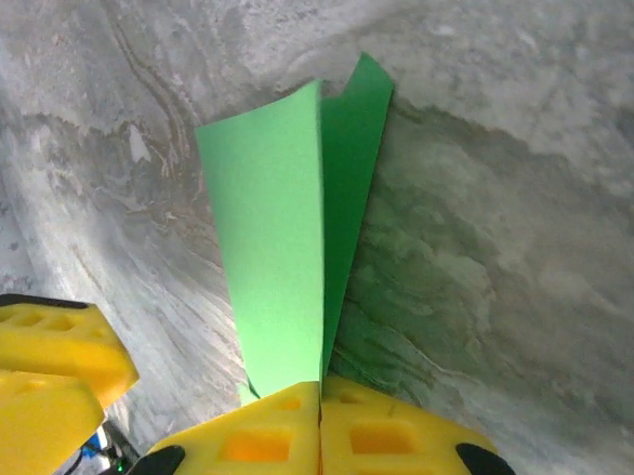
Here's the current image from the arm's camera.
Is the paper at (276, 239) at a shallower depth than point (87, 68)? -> yep
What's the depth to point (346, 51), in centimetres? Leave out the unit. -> 9.4
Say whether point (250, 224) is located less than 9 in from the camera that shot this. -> yep
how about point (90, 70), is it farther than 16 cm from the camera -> yep
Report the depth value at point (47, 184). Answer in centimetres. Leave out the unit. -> 37.5
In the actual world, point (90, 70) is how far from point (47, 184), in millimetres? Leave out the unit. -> 206
